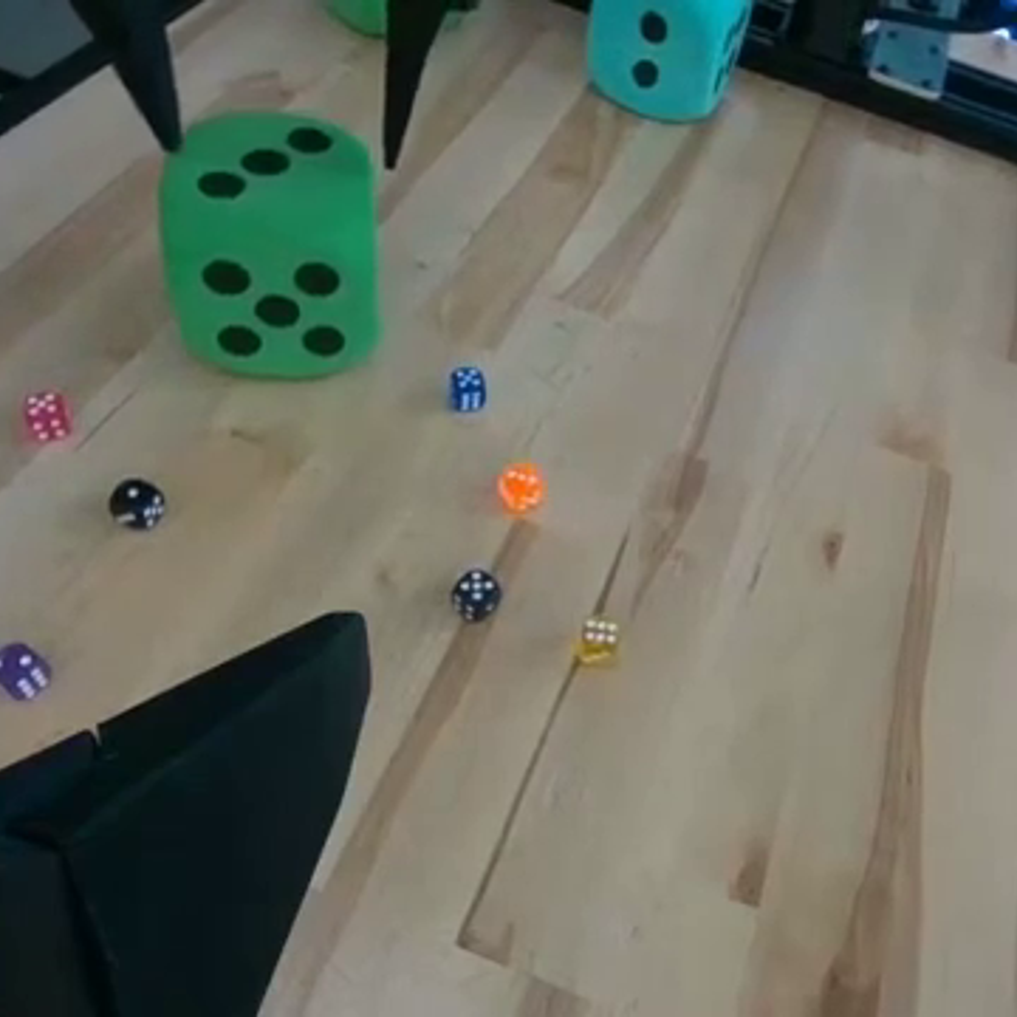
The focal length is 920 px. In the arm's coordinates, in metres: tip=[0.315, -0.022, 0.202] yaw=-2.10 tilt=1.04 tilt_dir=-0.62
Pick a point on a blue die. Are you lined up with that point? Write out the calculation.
Blue die: at (467, 388)
Going straight down, the gripper lands at: (559, 1005)
Gap right in the image ≈ -0.053 m
Gap up in the image ≈ 0.231 m
Image right, in the arm's axes = (cos(yaw), sin(yaw)) = (cos(-2.10), sin(-2.10)) = (-0.505, -0.863)
Image up, in the arm's axes = (-sin(yaw), cos(yaw)) = (0.863, -0.505)
Move = gap right × image right + gap up × image up = -0.053 × (-0.505, -0.863) + 0.231 × (0.863, -0.505) = (0.226, -0.071) m
Goal = tip + move = (0.315, -0.022) + (0.226, -0.071) = (0.541, -0.093) m
Distance to move = √(0.226² + (-0.071)²) = 0.237 m
Lined up (within 0.02 m)? 0.237 ≥ 0.02, so no
